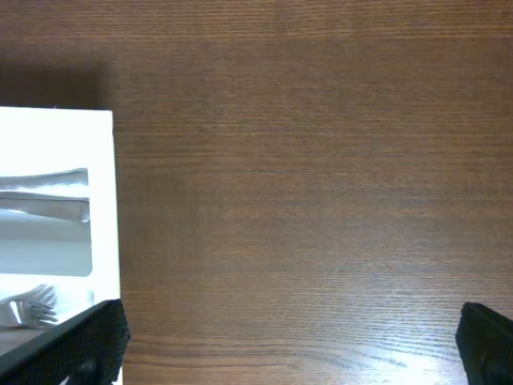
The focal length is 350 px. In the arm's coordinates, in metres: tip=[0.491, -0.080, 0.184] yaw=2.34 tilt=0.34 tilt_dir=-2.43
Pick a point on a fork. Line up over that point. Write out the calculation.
Fork: pixel (19, 313)
Spot straight below the gripper: (285, 212)
Error right in the image ≈ -0.222 m
Error up in the image ≈ -0.087 m
Image right, in the arm's axes = (cos(yaw), sin(yaw)) = (cos(2.34), sin(2.34)) = (-0.696, 0.718)
Image up, in the arm's axes = (-sin(yaw), cos(yaw)) = (-0.718, -0.696)
Move = error right × image right + error up × image up = -0.222 × (-0.696, 0.718) + (-0.087) × (-0.718, -0.696) = (0.217, -0.099) m
Target = tip + move = (0.491, -0.080) + (0.217, -0.099) = (0.708, -0.179) m
Distance to move = √(0.217² + (-0.099)²) = 0.239 m
Lined up before the move (within 0.02 m)? 0.239 ≥ 0.02, so no
